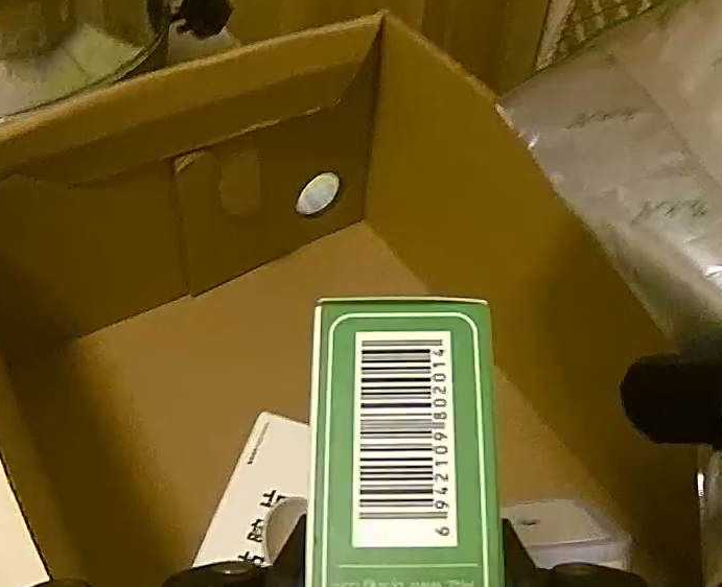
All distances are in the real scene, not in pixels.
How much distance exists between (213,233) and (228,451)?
10.1 cm

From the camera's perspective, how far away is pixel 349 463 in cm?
11.8

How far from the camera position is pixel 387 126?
1.187 feet

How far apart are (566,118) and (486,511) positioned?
9.6 centimetres

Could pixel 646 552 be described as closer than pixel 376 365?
No

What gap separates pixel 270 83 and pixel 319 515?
0.770 feet

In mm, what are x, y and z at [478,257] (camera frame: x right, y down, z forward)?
(51, -16, 340)

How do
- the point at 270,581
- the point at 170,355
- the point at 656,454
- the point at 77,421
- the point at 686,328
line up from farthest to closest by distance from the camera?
the point at 170,355
the point at 77,421
the point at 656,454
the point at 686,328
the point at 270,581

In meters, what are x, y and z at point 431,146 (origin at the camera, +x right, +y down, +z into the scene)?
(0.030, -0.065, 0.338)

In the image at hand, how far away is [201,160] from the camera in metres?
0.321

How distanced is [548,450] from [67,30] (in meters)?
0.354

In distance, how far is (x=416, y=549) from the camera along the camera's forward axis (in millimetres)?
111

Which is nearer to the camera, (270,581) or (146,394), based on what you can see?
(270,581)

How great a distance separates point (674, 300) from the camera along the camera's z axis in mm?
145

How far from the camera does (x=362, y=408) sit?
12.3 centimetres

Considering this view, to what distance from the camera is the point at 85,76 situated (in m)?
0.448

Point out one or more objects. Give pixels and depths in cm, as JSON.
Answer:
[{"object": "open carton", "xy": [152, 222], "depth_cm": 32.9}, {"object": "green box", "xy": [402, 473], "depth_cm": 11.7}]

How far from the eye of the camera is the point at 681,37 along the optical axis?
0.551 ft
